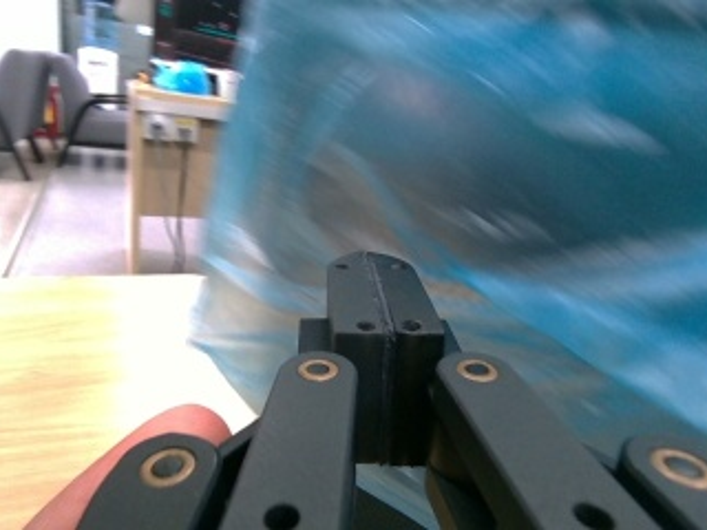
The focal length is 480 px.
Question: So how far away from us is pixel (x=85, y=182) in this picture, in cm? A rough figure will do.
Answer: about 299 cm

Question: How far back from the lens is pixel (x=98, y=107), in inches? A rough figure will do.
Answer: about 133 in

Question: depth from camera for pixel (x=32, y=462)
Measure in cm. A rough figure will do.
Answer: about 29 cm

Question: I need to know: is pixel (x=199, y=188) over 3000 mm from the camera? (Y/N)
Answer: N

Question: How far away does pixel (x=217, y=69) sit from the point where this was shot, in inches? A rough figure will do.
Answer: about 75 in

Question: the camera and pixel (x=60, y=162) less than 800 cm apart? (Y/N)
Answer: Y

